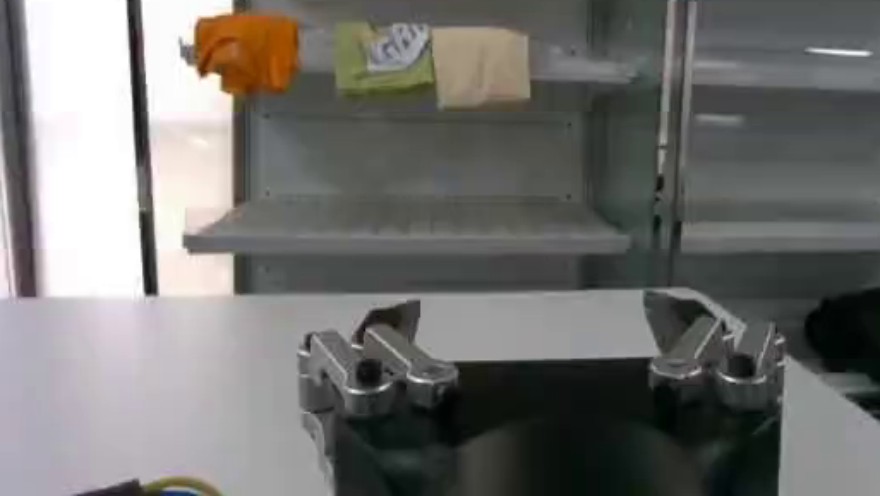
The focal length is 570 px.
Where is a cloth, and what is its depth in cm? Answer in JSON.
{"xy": [247, 43], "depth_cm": 106.1}
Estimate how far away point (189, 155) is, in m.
1.642
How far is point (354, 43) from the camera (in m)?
1.103
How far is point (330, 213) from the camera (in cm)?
131.0
